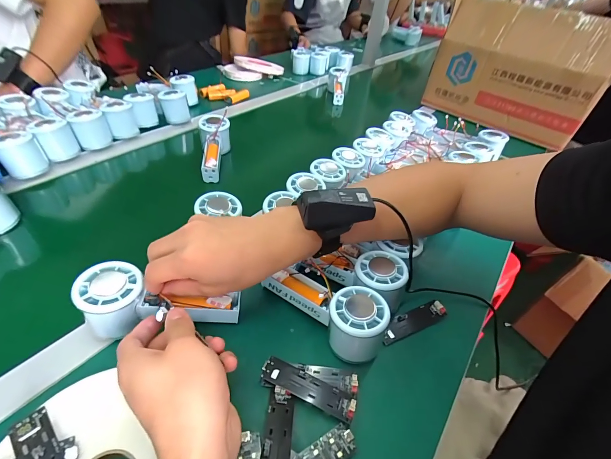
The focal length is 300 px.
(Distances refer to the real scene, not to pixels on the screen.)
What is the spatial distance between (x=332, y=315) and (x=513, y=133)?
2.595ft

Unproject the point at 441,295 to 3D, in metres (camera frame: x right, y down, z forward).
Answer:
(0.173, 0.084, 0.386)

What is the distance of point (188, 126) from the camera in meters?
0.677

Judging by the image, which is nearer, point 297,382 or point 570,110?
point 297,382

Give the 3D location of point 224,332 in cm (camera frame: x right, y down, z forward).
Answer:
(-8.6, 11.0, 32.2)

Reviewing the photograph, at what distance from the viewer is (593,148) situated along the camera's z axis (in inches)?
9.85

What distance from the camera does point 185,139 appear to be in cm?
68.2

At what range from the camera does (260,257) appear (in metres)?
0.281

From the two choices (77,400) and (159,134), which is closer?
(77,400)

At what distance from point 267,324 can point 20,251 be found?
38.6 cm

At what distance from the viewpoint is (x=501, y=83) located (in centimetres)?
75.6

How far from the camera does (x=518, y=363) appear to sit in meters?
1.183

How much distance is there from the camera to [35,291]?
2.589 feet

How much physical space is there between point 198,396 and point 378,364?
0.189 m

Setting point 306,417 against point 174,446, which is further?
point 306,417

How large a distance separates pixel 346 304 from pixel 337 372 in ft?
0.220

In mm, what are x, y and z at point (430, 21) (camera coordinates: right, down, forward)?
(848, -1403, 2052)

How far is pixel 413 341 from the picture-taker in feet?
1.115

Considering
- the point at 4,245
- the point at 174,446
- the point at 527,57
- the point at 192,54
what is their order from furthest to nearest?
1. the point at 192,54
2. the point at 527,57
3. the point at 4,245
4. the point at 174,446

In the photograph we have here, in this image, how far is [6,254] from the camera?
1.361 feet

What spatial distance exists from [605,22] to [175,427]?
39.14 inches

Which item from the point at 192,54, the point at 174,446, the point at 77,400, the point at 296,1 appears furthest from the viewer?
the point at 296,1

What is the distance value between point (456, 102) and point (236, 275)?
0.865 metres
